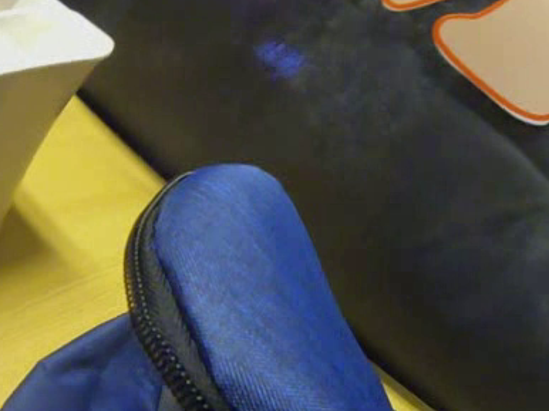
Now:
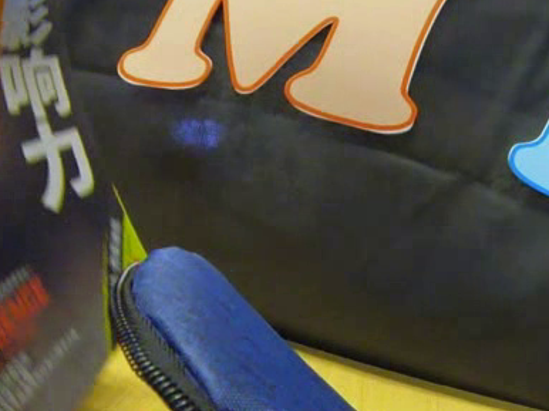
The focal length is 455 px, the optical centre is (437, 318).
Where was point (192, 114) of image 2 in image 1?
[318, 8]
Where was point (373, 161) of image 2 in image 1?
[487, 141]
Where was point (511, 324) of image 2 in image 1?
[534, 374]
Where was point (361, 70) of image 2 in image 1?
[526, 42]
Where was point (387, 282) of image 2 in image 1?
[431, 278]
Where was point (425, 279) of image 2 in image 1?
[473, 292]
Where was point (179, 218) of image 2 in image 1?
[241, 116]
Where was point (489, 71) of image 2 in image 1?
out of view
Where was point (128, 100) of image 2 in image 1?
out of view
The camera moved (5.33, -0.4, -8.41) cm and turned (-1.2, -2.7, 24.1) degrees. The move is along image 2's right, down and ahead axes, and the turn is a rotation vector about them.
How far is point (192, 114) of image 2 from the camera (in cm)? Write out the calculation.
In image 1: (318, 8)
Lens distortion: too large to triangulate
Depth ~ 41.5 cm
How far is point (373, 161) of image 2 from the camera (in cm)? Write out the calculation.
In image 1: (487, 141)
Lens distortion: too large to triangulate
Depth ~ 47.1 cm
